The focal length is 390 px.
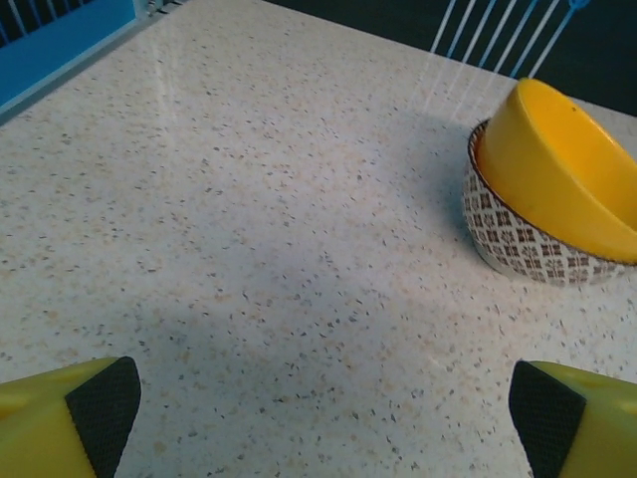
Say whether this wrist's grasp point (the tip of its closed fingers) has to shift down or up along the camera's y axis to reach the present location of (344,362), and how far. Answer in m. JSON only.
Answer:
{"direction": "down", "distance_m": 0.024}

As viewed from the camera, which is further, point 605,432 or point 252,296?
point 252,296

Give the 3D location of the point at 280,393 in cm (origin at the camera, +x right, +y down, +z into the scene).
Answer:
(-1.7, 6.8, 16.8)

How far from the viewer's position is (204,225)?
0.219 m

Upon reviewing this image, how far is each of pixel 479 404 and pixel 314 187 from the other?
155 millimetres

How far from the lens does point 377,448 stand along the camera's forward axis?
16.1cm

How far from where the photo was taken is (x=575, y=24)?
0.380m

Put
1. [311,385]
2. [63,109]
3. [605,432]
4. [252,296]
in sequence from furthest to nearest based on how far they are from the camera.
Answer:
[63,109], [252,296], [311,385], [605,432]

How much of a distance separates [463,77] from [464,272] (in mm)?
263

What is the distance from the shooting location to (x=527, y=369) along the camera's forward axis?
8.6cm

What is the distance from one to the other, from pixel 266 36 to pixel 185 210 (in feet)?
0.793

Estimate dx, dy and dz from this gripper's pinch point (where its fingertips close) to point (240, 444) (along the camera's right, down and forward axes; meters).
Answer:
(-0.032, 0.048, 0.060)

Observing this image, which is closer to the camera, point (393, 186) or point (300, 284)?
point (300, 284)

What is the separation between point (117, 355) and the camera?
166mm

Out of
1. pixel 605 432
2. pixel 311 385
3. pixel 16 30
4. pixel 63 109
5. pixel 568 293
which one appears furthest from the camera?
pixel 16 30

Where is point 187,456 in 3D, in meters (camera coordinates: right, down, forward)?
(-0.050, 0.083, 0.147)

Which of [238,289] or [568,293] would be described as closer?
[238,289]

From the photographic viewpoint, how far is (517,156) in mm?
179

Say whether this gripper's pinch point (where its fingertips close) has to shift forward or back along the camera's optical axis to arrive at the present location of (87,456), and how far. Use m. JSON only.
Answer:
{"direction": "back", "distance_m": 0.019}

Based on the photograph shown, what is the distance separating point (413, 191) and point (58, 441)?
24.2 centimetres

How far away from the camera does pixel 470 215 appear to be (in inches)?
8.51

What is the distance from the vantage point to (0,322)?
16.5 cm

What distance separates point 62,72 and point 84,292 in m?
0.265

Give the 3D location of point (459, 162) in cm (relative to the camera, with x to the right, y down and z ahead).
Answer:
(11.1, -5.9, 30.3)

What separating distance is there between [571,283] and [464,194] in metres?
0.071

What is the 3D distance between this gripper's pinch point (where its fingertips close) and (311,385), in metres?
0.086

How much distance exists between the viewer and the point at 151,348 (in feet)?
0.559
